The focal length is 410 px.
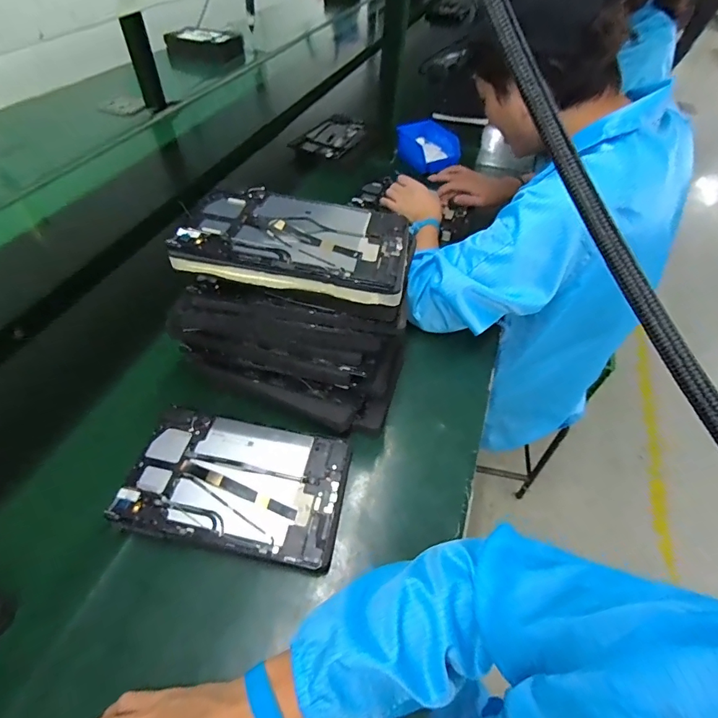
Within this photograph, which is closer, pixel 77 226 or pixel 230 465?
pixel 230 465

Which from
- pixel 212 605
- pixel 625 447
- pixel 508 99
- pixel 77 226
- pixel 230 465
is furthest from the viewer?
pixel 625 447

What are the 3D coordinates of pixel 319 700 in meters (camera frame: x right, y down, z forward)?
(-0.031, 0.266, 0.323)

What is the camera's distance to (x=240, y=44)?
1.66 meters

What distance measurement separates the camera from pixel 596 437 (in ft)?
4.69

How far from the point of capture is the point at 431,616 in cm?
36.0

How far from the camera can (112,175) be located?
1305 millimetres

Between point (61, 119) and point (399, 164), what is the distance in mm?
894

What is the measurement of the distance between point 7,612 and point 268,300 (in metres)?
0.41

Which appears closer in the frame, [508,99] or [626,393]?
[508,99]

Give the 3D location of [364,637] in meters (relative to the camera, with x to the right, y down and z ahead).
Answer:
(0.005, 0.234, 0.348)

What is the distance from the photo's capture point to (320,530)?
457 mm

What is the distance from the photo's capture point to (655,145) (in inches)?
22.03

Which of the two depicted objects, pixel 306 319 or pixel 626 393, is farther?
pixel 626 393

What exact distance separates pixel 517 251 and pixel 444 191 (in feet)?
1.26

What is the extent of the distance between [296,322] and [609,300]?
560 mm

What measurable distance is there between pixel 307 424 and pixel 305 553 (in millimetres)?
177

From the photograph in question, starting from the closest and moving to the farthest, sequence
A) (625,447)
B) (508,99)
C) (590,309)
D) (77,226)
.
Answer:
(508,99) < (590,309) < (77,226) < (625,447)

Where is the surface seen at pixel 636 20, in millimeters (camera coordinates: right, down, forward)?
(775, -946, 1158)

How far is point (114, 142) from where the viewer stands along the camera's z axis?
1220 mm

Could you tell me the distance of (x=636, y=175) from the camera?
0.55 meters

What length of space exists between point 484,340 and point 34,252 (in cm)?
129.2

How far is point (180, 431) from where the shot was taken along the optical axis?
52.2cm
